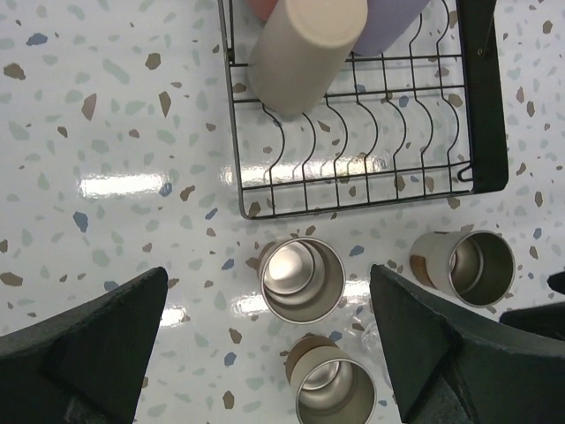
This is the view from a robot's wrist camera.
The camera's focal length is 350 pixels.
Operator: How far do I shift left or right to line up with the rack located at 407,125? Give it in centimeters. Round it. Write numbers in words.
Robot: right by fifteen centimetres
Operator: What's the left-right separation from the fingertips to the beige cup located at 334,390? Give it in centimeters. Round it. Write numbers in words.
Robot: right by six centimetres
